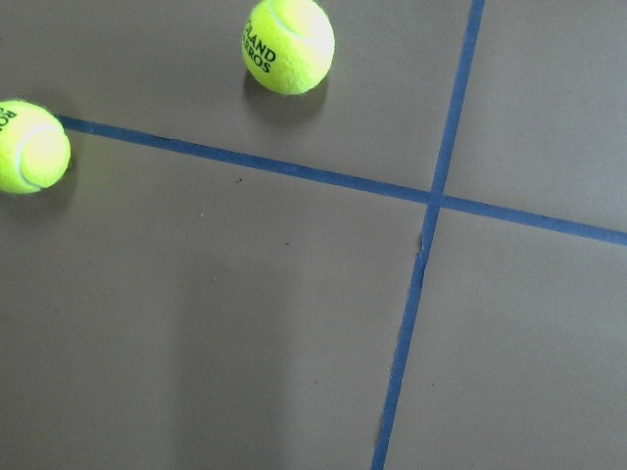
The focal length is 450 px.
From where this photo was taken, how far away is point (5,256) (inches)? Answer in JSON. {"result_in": 14.9}
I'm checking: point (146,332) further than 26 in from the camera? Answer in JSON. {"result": false}
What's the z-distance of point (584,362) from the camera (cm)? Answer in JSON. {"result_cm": 36.4}
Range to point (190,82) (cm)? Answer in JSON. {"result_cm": 37.3}
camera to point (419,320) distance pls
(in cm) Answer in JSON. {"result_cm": 36.8}
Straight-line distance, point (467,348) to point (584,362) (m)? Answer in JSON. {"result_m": 0.094}
